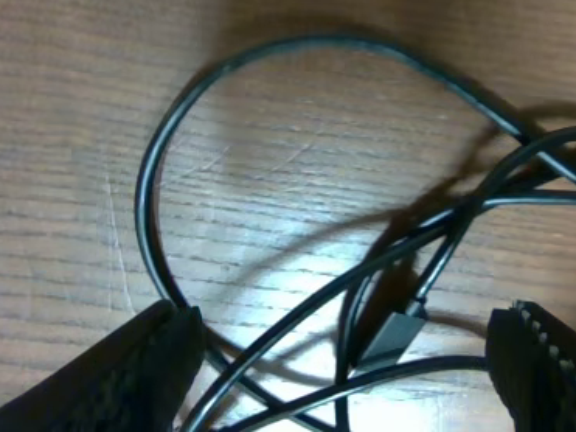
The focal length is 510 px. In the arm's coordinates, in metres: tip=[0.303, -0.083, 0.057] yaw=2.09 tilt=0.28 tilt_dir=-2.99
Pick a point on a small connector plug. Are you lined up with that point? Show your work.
Small connector plug: at (382, 333)
Going straight down, the gripper lands at: (323, 217)
Gap right in the image ≈ 0.019 m
Gap up in the image ≈ -0.037 m
Image right, in the arm's axes = (cos(yaw), sin(yaw)) = (cos(2.09), sin(2.09)) = (-0.496, 0.868)
Image up, in the arm's axes = (-sin(yaw), cos(yaw)) = (-0.868, -0.496)
Move = gap right * image right + gap up * image up = 0.019 * (-0.496, 0.868) + (-0.037) * (-0.868, -0.496) = (0.023, 0.035) m
Target = tip + move = (0.303, -0.083) + (0.023, 0.035) = (0.326, -0.048) m
Distance to move = sqrt(0.023^2 + 0.035^2) = 0.042 m
Lined up (within 0.02 m)? 0.042 >= 0.02, so no
